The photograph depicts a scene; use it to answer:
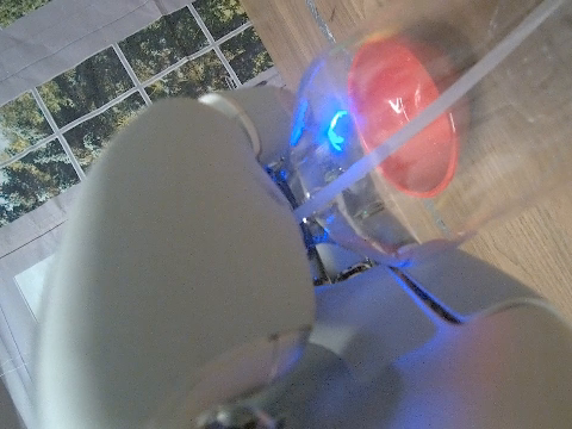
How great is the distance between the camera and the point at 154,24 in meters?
0.669

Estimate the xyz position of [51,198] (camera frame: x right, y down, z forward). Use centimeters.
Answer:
(-49.7, -3.1, 60.7)

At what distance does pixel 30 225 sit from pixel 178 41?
0.493 m

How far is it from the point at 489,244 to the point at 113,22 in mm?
864

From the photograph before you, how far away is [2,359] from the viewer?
54.7 centimetres

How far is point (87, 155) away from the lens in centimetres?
62.4

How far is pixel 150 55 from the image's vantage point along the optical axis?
659mm

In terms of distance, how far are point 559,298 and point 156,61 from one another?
31.86 inches

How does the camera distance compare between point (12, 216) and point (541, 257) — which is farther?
point (12, 216)

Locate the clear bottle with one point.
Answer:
(524,109)

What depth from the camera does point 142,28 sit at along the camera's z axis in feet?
2.190

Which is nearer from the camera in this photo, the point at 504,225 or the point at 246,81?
the point at 504,225

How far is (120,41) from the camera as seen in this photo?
662 millimetres

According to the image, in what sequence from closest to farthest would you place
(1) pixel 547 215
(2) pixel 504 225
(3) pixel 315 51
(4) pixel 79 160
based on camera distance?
1. (1) pixel 547 215
2. (2) pixel 504 225
3. (3) pixel 315 51
4. (4) pixel 79 160

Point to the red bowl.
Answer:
[408,114]

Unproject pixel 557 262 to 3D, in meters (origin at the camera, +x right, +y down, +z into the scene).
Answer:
(0.240, 0.039, 0.219)

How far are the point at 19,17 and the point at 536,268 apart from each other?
1058 mm

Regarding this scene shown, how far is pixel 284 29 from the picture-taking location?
510 mm

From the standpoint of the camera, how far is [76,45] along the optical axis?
2.163 feet
